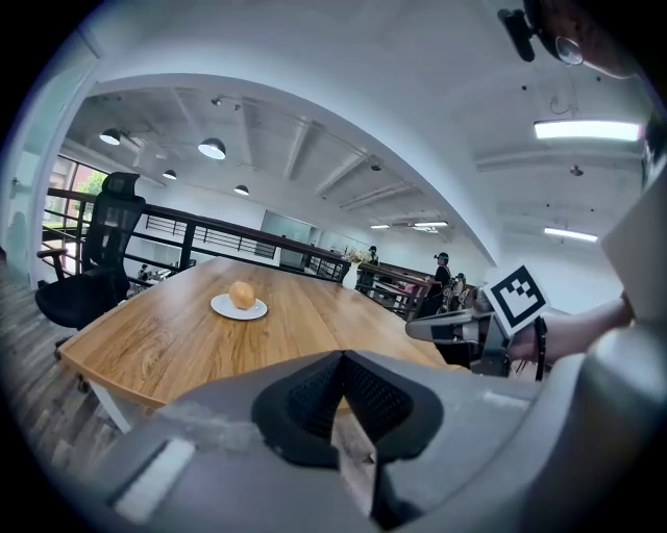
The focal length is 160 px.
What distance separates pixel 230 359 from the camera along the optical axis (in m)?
0.220

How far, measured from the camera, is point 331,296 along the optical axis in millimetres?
840

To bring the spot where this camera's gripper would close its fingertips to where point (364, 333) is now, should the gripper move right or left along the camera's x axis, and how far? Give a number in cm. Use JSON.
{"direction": "right", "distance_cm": 9.0}

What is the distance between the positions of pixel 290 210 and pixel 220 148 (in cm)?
424.2

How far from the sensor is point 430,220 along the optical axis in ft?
15.106

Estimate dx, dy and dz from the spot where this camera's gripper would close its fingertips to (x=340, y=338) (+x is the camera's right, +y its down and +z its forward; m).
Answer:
(0.007, 0.147, 0.312)

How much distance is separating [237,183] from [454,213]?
6930 millimetres

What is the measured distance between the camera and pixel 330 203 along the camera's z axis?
21.429 ft

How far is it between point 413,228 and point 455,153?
3.585 meters

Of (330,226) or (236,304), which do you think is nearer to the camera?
(236,304)

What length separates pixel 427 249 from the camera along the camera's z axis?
17.128 feet

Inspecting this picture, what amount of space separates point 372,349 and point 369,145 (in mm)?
1736

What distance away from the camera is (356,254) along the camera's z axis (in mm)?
1083

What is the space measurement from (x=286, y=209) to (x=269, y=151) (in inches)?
93.92

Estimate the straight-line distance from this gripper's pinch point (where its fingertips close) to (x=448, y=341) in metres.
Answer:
0.147

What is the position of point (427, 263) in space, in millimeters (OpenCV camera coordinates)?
(3288, -150, 5104)

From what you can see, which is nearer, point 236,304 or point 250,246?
point 236,304

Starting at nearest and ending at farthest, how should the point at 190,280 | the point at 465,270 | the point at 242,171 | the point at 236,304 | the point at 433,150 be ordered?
the point at 236,304
the point at 190,280
the point at 433,150
the point at 465,270
the point at 242,171

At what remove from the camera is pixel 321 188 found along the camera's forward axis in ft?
18.639

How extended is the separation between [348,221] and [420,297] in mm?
5178

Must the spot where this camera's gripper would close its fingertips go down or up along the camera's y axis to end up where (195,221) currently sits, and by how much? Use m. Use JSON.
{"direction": "up", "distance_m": 0.380}

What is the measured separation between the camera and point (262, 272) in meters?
0.870

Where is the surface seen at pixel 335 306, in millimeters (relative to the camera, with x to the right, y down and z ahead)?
(1, 172, 688)

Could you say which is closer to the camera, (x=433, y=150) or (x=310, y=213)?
(x=433, y=150)

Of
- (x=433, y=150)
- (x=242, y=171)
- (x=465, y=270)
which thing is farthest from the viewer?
(x=242, y=171)

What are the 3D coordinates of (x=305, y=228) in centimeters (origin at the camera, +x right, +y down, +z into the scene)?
(-128.1, -175.8, 678.2)

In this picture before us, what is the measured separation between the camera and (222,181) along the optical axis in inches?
192.62
